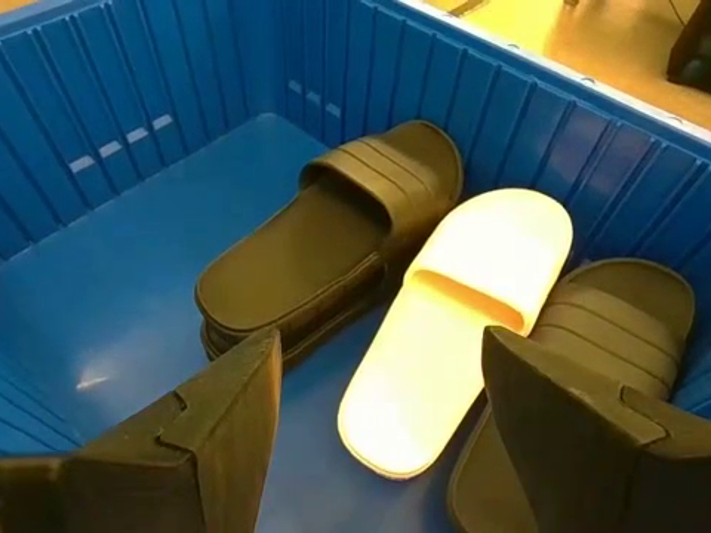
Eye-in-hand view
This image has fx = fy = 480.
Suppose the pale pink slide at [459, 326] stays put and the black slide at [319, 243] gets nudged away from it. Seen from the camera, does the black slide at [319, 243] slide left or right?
Left.
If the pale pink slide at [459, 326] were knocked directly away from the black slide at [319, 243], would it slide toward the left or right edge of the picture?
Right.
